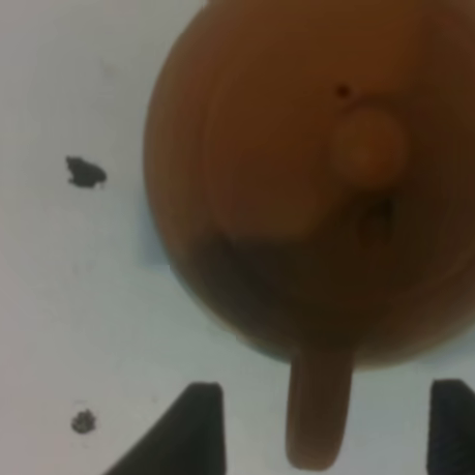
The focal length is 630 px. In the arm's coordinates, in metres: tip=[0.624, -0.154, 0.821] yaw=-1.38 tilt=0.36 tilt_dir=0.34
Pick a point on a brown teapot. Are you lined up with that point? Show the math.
Brown teapot: at (358, 268)
Spot straight below the gripper: (317, 341)
Gap right in the picture: about 0.008 m
Gap up in the picture: about 0.026 m
Picture right, in the arm's axes = (cos(yaw), sin(yaw)) = (cos(-1.38), sin(-1.38)) = (0.190, -0.982)
Picture up, in the arm's axes = (-sin(yaw), cos(yaw)) = (0.982, 0.190)
Move = gap right * picture right + gap up * picture up = 0.008 * (0.190, -0.982) + 0.026 * (0.982, 0.190) = (0.027, -0.003) m
Goal = tip + move = (0.624, -0.154) + (0.027, -0.003) = (0.651, -0.157) m
Distance to move = sqrt(0.027^2 + (-0.003)^2) = 0.027 m
Lined up (within 0.02 m)? 0.027 >= 0.02, so no
